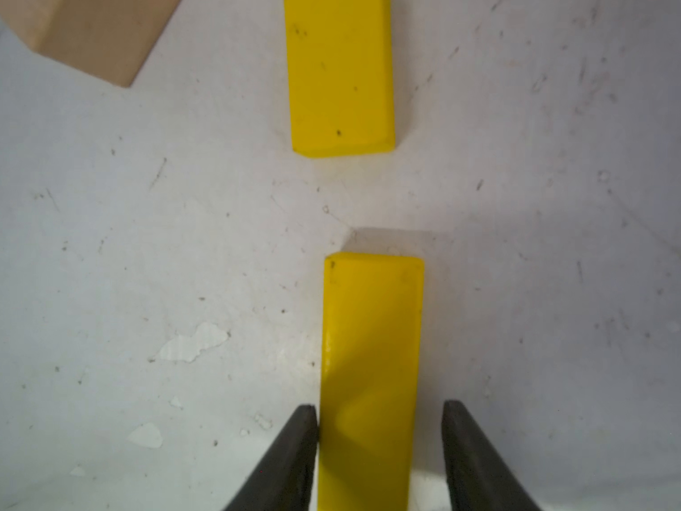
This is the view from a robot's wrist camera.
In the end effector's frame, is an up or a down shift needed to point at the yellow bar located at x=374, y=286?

up

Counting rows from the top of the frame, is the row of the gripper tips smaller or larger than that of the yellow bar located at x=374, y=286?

larger

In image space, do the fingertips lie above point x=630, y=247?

no

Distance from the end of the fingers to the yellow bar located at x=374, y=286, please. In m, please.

0.041 metres

